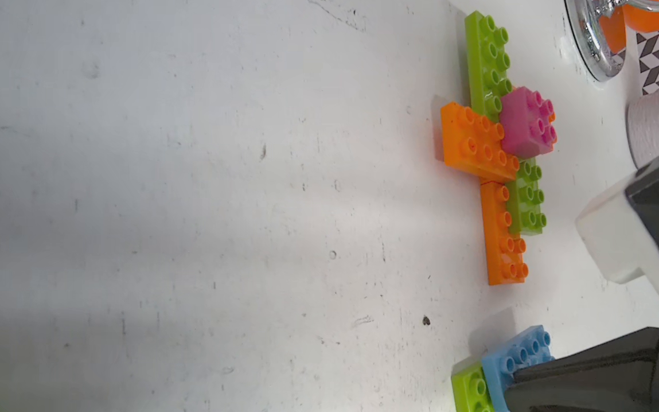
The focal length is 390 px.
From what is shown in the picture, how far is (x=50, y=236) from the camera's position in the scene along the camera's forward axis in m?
0.12

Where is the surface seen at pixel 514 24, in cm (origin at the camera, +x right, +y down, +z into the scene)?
(15.6, -14.0, 32.1)

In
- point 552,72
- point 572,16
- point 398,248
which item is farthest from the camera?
point 572,16

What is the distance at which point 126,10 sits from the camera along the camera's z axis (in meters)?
0.15

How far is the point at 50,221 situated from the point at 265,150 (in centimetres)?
7.0

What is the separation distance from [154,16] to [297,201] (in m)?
0.07

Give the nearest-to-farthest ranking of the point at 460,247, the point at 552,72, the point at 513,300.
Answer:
the point at 460,247 < the point at 513,300 < the point at 552,72

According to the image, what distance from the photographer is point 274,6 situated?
182 millimetres

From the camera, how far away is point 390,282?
0.614 ft

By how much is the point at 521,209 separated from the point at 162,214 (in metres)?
0.21

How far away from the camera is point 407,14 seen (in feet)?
0.77

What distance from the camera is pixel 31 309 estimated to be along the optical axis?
4.51 inches

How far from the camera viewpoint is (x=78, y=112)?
0.13 meters

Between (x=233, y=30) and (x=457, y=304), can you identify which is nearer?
(x=233, y=30)

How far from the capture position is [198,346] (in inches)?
5.25

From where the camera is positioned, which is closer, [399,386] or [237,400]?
[237,400]

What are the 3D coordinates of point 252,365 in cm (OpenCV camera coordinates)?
(-2.7, 5.5, 14.1)

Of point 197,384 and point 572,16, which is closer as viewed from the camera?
point 197,384

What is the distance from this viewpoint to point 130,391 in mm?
120

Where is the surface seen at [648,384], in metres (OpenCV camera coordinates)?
(0.125, 0.065, 0.124)

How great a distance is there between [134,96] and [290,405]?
4.42 inches

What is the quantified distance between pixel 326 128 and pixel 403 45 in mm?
82

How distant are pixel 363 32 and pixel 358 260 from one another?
0.11 m
